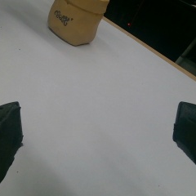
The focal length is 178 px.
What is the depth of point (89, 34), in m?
0.290
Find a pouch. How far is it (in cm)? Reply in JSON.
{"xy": [75, 20], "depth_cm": 26.4}
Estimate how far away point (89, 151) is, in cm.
15.3
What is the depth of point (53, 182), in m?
0.124
